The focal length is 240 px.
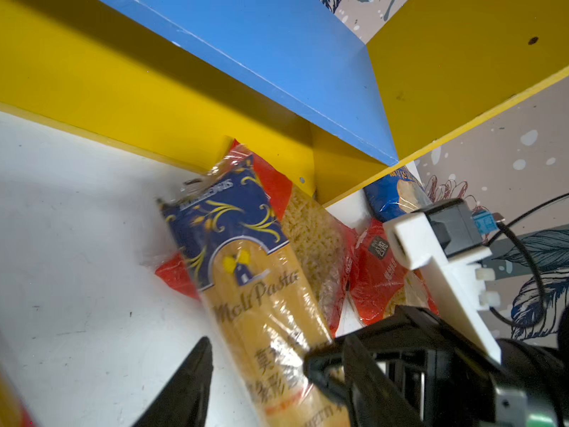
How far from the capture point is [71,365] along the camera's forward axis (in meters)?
0.17

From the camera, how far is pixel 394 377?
0.16 metres

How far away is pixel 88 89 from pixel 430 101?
1.148 ft

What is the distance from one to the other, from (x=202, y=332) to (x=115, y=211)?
0.434ft

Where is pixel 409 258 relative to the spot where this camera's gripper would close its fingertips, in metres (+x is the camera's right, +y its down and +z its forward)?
(0.080, -0.023, 0.055)

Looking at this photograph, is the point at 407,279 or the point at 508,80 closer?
the point at 508,80

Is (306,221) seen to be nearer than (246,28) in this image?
No

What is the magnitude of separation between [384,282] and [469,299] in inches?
8.19

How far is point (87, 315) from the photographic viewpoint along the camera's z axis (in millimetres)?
181

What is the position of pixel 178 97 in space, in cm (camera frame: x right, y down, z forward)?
(-12.8, -13.1, 28.3)

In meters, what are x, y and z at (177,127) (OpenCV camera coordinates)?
(-0.123, -0.093, 0.270)

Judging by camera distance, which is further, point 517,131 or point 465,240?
point 517,131

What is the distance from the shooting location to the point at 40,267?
0.569 ft

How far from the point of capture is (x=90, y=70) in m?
0.23

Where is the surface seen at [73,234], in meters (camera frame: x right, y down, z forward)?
(-0.173, 0.016, 0.191)

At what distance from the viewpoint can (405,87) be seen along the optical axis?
0.29 m

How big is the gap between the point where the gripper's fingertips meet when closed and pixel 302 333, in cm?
8.2

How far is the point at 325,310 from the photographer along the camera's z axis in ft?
0.92

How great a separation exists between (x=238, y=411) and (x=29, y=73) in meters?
0.34

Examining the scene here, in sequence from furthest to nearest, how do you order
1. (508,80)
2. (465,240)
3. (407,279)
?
(407,279) → (508,80) → (465,240)

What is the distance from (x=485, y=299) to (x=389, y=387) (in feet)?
0.42

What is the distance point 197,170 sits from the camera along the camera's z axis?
0.900 ft

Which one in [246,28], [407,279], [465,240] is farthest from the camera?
[407,279]

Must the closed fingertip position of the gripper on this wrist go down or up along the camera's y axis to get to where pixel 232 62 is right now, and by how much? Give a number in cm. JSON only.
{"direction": "up", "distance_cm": 14.7}

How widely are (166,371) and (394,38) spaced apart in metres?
0.43

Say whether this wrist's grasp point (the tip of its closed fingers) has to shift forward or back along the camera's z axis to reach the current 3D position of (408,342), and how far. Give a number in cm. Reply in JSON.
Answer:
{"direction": "forward", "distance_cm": 5.8}

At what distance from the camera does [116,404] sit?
0.18 meters
